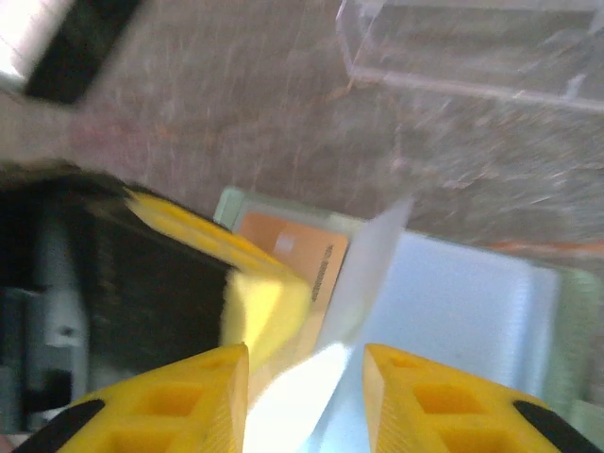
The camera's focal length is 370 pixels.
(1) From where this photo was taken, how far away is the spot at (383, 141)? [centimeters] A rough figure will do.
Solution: 17 cm.
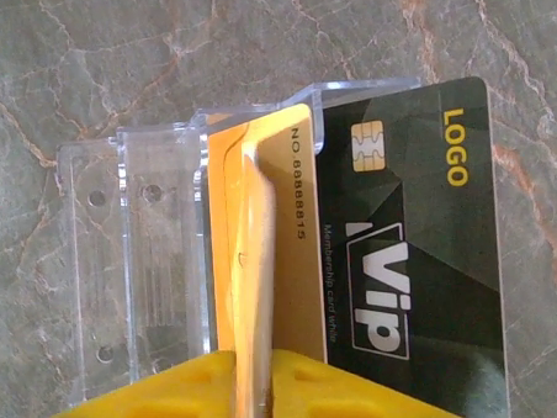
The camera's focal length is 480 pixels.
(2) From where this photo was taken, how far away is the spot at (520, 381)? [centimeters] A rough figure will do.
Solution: 21 cm.
